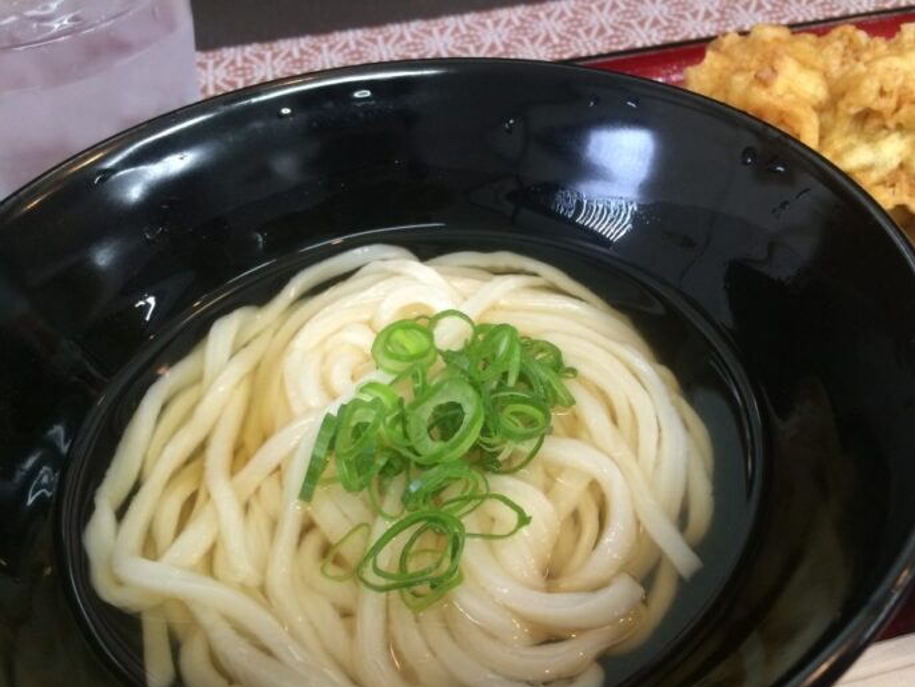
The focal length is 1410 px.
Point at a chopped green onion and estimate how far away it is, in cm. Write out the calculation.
Location: (436, 444)
Opposite edges: (362, 583), (506, 324)
Apparent span = sqrt((506 - 362)**2 + (583 - 324)**2) = 296 px
Real span ~ 6.3 cm
Distance from the camera = focal length * real span / apparent span = 1410 * 6.3 / 296 = 30.0 cm
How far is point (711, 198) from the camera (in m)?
0.336
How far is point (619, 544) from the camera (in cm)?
29.8
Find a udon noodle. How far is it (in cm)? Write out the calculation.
Location: (347, 635)
Opposite edges: (91, 555), (710, 486)
Apparent span = sqrt((710 - 91)**2 + (555 - 486)**2) = 623 px
Real span ~ 13.3 cm
Distance from the camera = focal length * real span / apparent span = 1410 * 13.3 / 623 = 30.1 cm
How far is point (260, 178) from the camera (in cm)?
34.8
